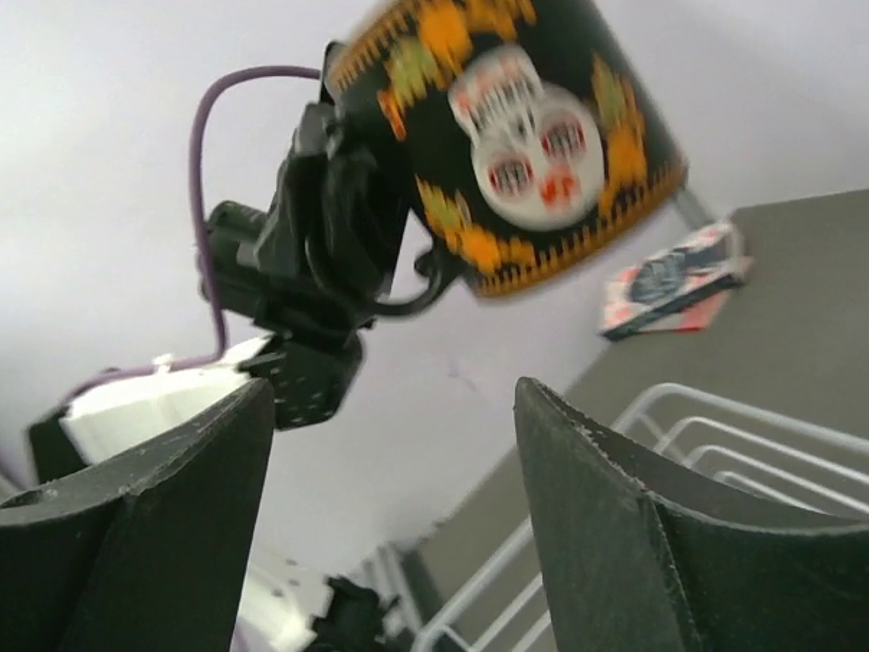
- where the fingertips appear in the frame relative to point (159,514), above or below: Above.
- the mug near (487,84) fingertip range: 106 mm.
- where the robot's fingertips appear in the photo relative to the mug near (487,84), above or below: Below.
